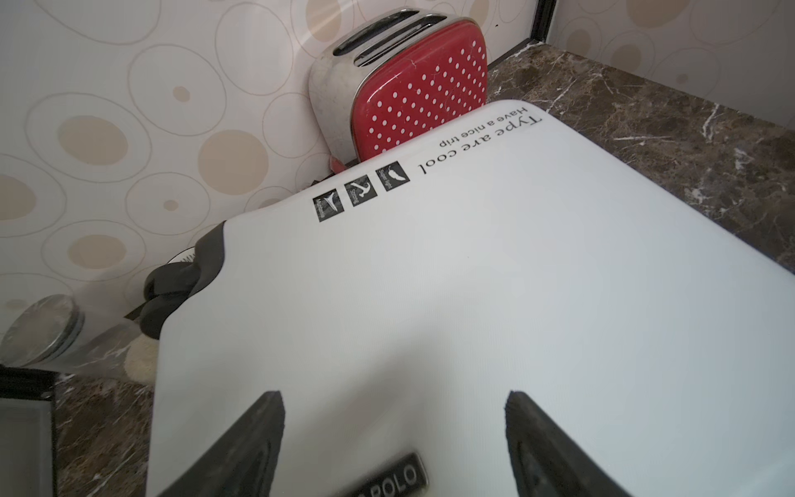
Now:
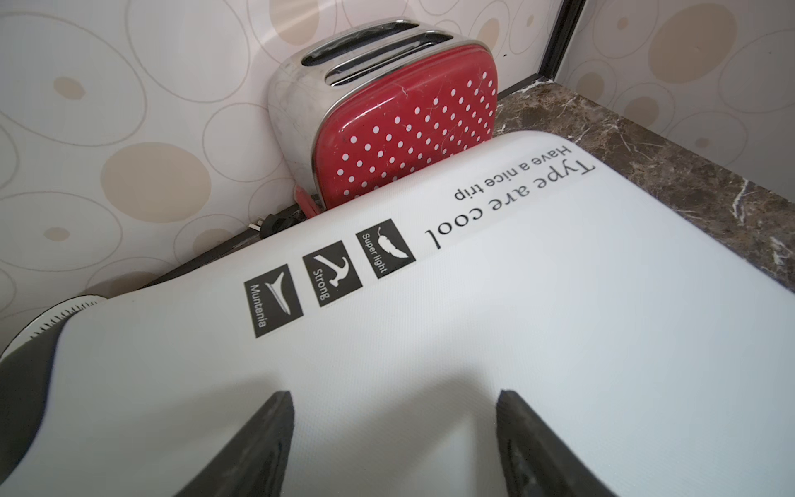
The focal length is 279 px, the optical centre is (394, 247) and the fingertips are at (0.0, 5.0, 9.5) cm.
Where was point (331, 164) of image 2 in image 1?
[364, 125]
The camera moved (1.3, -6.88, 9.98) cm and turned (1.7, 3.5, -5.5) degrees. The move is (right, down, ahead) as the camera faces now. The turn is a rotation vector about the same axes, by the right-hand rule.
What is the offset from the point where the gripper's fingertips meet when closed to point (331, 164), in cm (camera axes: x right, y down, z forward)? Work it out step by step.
In image 1: (364, 125)
Lens distortion: small, but non-square pixels can throw off triangulation
Estimated depth ≈ 26.2 cm
Right of the camera ≈ -6.0 cm
Down from the camera ≈ -7.4 cm
From the fingertips = (right, down, depth) − fingertips = (-6.0, -7.4, 26.2) − (0.0, 5.0, 9.5) = (-6.0, -12.4, 16.7) cm
If I closed now, would that point be between the fingertips? no
